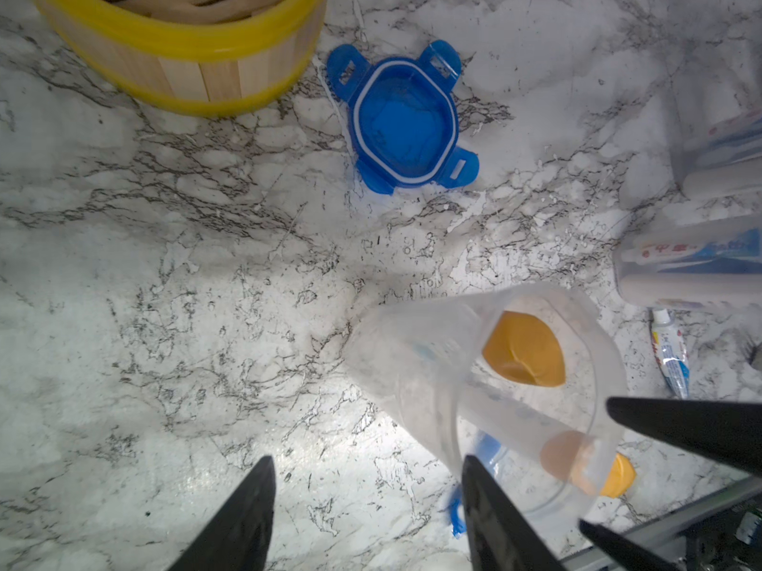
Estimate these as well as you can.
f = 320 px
Operator: To grab the blue clip lid at pixel column 404, row 122, do I steer left or right?
Robot: right
Operator: Along the gripper's forward direction, how far do the fingertips have left to the blue clip lid at pixel column 404, row 122? Roughly is fine.
Robot: around 197 millimeters
Operator: Report the blue clip lid at pixel column 404, row 122's offset above or below the gripper's aim line in the gripper's frame. Roughly is fine.
Robot: up: 86 millimeters
